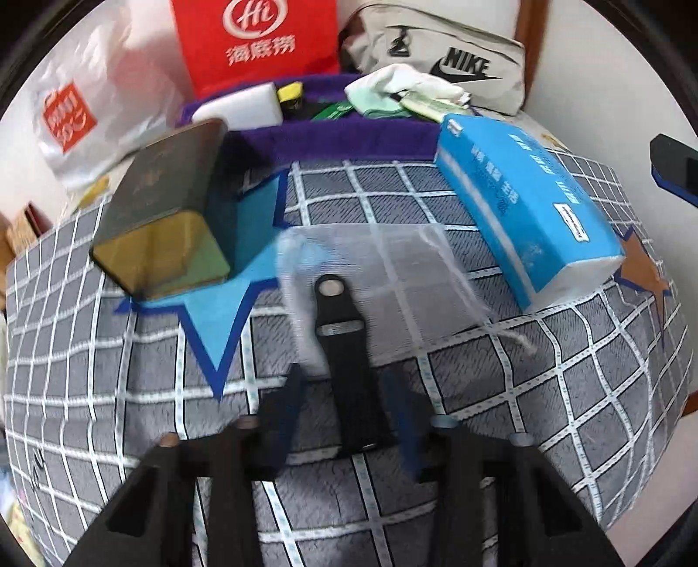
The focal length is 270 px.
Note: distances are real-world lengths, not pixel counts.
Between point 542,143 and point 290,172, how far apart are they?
0.39 meters

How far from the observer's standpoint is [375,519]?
9.1 cm

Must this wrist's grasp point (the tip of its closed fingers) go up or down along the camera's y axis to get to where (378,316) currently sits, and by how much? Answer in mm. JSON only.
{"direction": "up", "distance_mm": 28}

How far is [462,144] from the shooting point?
15.8 centimetres

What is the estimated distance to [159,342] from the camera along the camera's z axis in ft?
0.43

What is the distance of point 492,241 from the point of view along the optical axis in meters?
0.16

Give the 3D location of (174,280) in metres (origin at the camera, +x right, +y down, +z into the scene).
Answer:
(-0.103, -0.014, 0.139)

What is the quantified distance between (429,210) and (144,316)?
0.21m

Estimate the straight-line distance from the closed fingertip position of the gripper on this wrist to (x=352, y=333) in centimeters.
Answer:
2.1

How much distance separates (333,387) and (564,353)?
144mm

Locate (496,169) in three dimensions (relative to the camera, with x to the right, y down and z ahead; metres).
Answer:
(0.094, -0.082, 0.132)

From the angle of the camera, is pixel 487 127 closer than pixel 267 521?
No

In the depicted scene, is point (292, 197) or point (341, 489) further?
point (292, 197)

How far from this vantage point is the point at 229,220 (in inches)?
6.12

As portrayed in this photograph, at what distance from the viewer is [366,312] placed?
140mm

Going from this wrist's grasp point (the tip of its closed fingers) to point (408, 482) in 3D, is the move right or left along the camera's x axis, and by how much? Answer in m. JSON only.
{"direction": "right", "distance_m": 0.029}

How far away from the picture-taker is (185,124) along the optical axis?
0.20 metres

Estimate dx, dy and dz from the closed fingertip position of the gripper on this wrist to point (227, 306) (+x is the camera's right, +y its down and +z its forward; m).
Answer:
(-0.066, -0.033, 0.012)

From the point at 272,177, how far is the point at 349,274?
0.11 m

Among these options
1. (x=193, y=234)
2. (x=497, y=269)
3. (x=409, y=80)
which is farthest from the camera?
(x=409, y=80)

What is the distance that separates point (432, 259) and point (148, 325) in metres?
0.18

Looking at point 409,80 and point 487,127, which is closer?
point 487,127

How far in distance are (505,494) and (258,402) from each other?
0.11 m

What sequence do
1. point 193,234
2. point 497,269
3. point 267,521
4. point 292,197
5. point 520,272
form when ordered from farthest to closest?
1. point 292,197
2. point 497,269
3. point 520,272
4. point 193,234
5. point 267,521

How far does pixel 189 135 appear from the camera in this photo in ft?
0.45

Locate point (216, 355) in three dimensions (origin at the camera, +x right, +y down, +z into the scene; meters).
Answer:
(-0.067, 0.028, 0.128)

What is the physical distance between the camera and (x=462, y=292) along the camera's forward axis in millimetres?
147
